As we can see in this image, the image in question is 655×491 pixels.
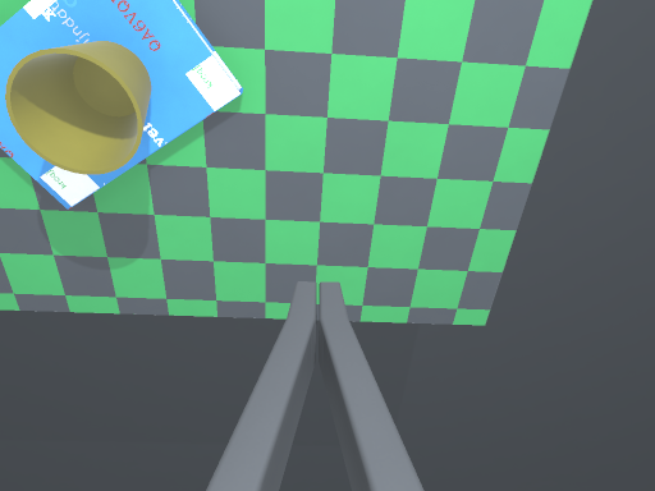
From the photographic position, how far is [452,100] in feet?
1.419

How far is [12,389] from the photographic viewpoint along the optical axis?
5.178 ft

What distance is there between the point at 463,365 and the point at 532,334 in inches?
8.78

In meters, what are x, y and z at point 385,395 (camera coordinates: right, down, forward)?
(0.186, 0.481, 1.640)

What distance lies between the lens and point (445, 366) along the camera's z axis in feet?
5.144

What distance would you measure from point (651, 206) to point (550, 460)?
1.078m

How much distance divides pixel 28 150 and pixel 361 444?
0.434 meters

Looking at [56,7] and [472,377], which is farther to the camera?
[472,377]

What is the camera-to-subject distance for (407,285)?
1.795 feet

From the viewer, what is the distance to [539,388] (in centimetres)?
163.7

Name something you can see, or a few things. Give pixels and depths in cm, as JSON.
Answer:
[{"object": "book", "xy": [160, 47], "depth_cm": 38.9}, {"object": "cup", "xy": [81, 105], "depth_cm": 40.2}]

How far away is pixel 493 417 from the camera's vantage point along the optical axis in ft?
5.636

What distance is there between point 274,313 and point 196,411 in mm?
1243

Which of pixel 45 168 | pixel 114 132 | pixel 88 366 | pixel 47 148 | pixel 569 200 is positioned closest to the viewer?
pixel 47 148

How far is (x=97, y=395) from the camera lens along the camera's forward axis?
160.5 cm

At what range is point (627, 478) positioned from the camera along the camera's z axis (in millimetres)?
1955

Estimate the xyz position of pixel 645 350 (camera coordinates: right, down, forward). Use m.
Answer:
(0.963, 0.320, 1.551)

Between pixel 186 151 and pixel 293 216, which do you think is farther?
pixel 293 216
